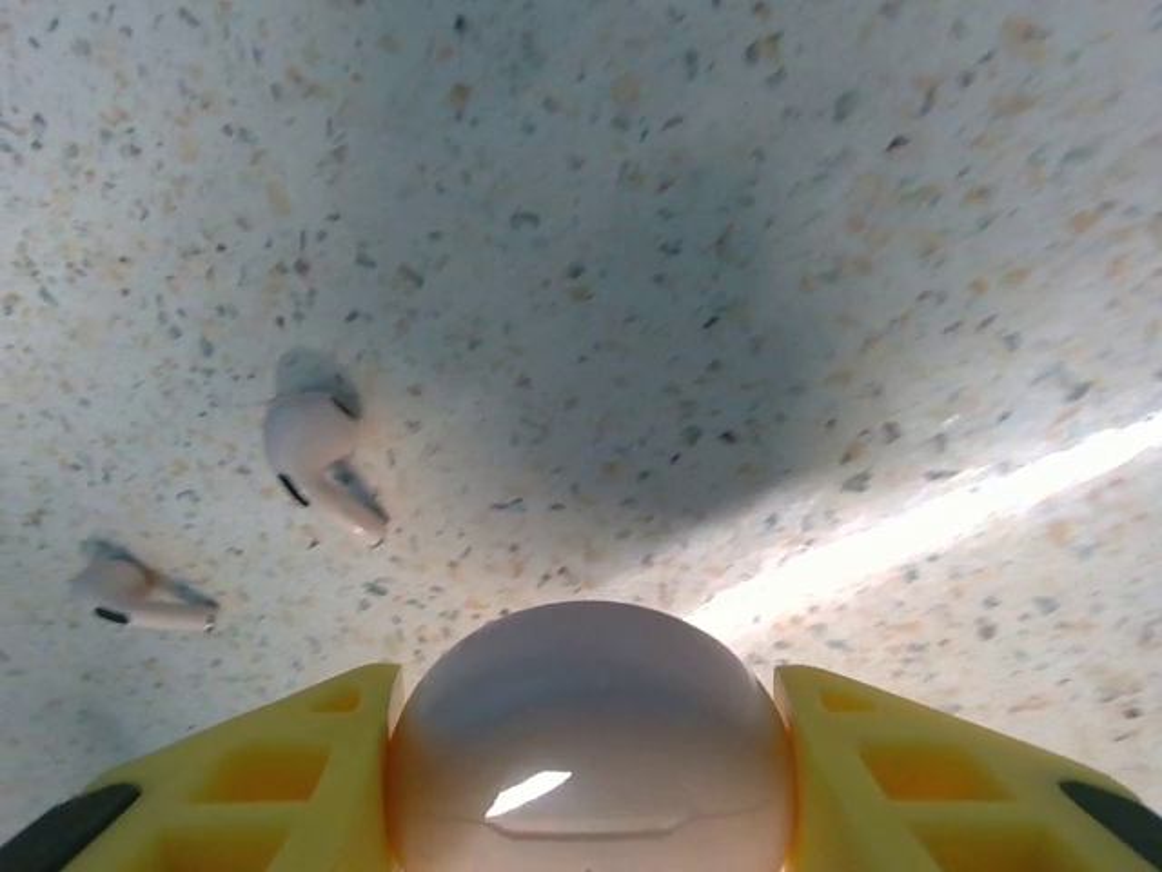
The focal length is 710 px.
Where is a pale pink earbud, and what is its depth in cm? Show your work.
Position in the image: (118, 591)
Opposite edges: (81, 572), (200, 631)
Span in pixels = √((200 - 81)² + (631 - 572)²) = 133 px
True span ≈ 3.1 cm
Distance = focal length × true span / span in pixels = 710 × 3.1 / 133 = 16.5 cm
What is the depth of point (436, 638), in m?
0.151
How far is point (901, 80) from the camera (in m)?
0.087
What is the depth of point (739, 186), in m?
0.097
